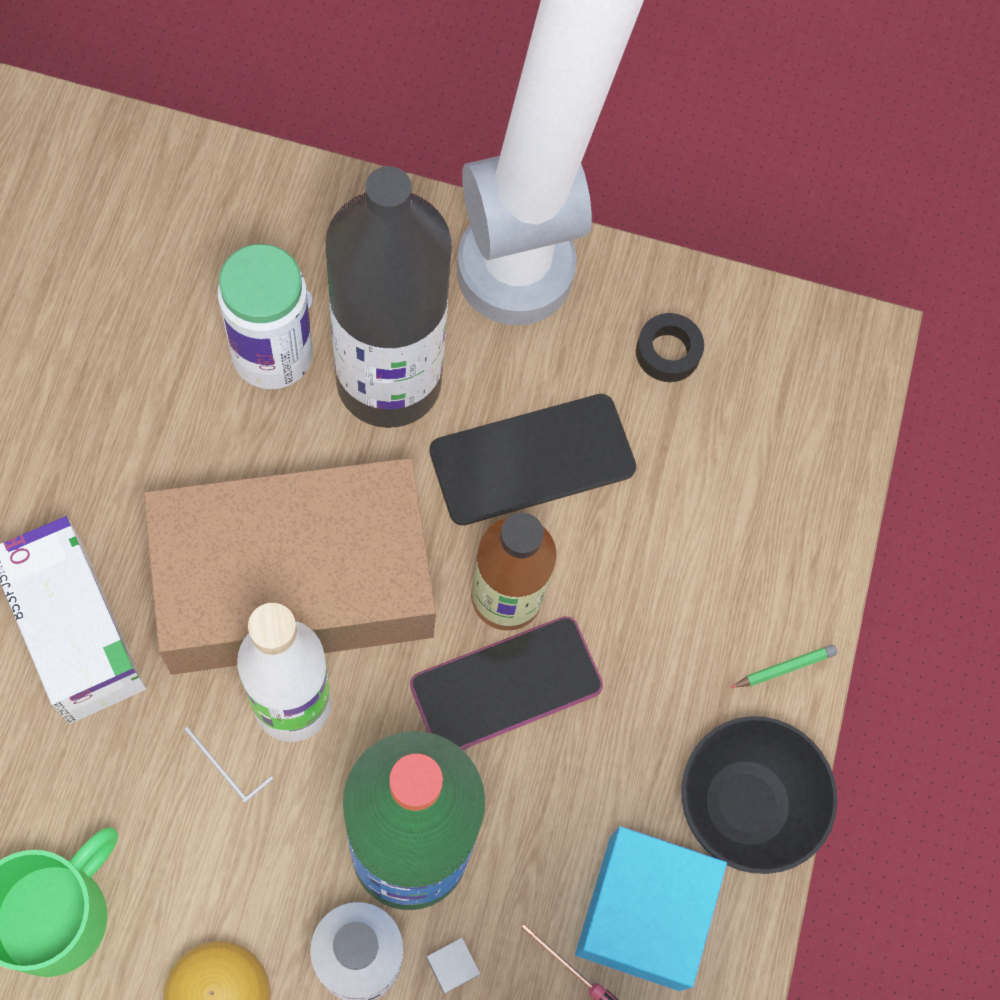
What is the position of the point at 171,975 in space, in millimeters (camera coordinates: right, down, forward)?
(-229, 332, 1132)

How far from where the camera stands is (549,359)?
1.36 m

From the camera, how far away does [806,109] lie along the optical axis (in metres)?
2.57

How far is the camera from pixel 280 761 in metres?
1.24

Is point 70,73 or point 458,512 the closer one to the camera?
point 458,512

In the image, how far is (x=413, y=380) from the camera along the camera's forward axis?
1254 millimetres

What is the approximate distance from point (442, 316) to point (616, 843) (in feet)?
1.33

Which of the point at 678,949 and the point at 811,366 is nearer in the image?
the point at 678,949

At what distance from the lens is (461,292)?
1.38 meters

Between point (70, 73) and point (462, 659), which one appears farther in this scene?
point (70, 73)

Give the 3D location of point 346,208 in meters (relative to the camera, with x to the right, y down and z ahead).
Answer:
(-0.105, -0.200, 1.114)

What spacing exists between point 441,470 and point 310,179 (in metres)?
0.29

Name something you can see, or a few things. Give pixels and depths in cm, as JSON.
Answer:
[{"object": "phone", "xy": [532, 459], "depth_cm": 132.4}]

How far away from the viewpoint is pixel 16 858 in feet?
3.71

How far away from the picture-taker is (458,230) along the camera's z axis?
4.589 feet

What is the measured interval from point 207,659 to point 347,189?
438 mm

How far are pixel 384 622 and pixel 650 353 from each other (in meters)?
0.33

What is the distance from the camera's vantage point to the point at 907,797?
7.259ft
